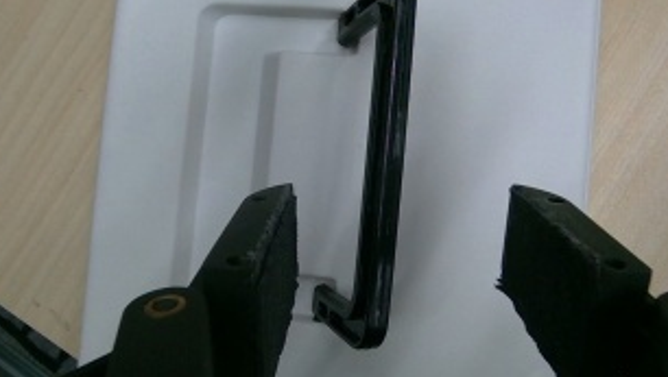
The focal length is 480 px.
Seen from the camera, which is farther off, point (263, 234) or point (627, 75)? Point (627, 75)
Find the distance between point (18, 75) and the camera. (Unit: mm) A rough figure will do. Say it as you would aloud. Two hundred eleven millimetres
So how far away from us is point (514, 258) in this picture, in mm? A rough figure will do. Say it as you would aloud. Ninety-six millimetres
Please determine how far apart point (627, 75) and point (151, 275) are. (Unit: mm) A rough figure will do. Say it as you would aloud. One hundred ninety-seven millimetres
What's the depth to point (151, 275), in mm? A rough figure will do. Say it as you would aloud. One hundred seventy-six millimetres
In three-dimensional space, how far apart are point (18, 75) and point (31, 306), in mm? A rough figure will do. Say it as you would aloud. One hundred millimetres
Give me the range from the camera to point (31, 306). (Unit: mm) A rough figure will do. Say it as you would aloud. Two hundred seven millimetres
